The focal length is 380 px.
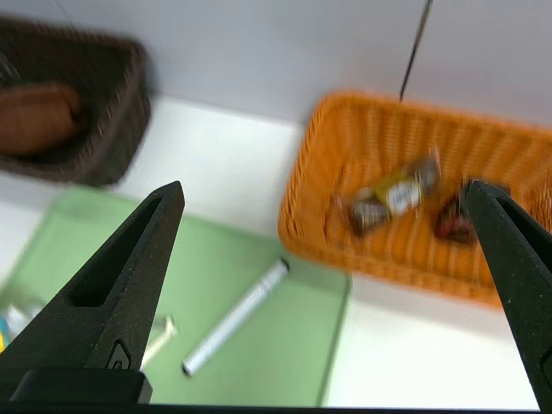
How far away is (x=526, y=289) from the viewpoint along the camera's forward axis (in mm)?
89

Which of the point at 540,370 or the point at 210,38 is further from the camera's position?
the point at 210,38

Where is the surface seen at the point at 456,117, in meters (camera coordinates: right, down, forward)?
(0.190, -0.094, 0.384)

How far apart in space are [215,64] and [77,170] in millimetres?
194

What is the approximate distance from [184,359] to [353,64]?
0.350 metres

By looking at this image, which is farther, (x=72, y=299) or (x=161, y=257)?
(x=161, y=257)

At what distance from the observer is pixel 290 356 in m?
0.385

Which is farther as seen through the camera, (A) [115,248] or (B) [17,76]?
(B) [17,76]

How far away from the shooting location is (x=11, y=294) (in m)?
0.439

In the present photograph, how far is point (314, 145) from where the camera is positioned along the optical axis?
0.393 m

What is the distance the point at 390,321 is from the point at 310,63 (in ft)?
0.949

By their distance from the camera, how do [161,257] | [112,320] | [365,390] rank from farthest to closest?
[365,390]
[161,257]
[112,320]

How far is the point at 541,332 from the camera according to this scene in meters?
0.083

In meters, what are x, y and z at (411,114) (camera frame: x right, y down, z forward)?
(0.146, -0.100, 0.399)

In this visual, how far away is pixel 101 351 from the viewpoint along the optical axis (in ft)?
0.236

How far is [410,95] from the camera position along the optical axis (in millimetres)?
389

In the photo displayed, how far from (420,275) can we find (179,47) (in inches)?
14.16

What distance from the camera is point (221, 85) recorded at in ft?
1.562

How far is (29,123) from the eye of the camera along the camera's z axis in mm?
450

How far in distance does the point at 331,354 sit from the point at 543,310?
0.327 m

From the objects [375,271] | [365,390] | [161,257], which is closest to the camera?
[161,257]

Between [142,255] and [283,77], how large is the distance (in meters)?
0.372

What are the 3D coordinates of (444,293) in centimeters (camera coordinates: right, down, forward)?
(14.7, 7.6, 31.9)
